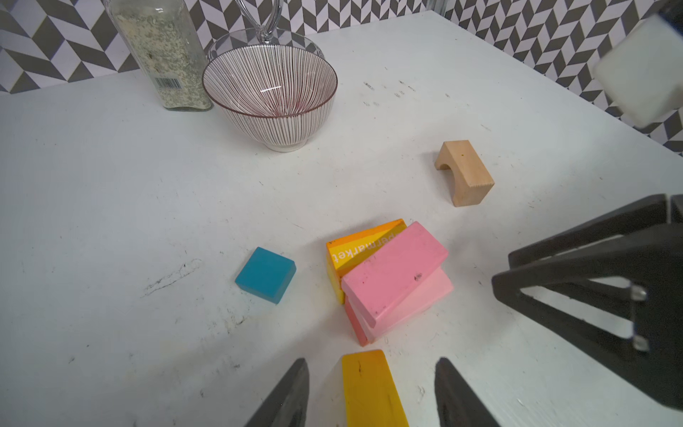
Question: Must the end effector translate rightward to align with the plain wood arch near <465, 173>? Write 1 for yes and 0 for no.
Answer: 1

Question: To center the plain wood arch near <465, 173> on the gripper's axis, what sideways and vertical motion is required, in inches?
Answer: right by 3.7 inches and up by 1.3 inches

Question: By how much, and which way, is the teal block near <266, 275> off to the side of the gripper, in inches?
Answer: left by 2.8 inches

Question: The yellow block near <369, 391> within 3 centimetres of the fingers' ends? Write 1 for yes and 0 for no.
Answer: 0

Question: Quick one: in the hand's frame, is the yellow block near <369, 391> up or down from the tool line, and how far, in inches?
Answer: down by 1.8 inches

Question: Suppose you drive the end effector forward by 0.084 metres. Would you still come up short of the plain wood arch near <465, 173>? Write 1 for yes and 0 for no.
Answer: 1

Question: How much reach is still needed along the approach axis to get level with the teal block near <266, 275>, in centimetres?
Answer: ~8.0 centimetres

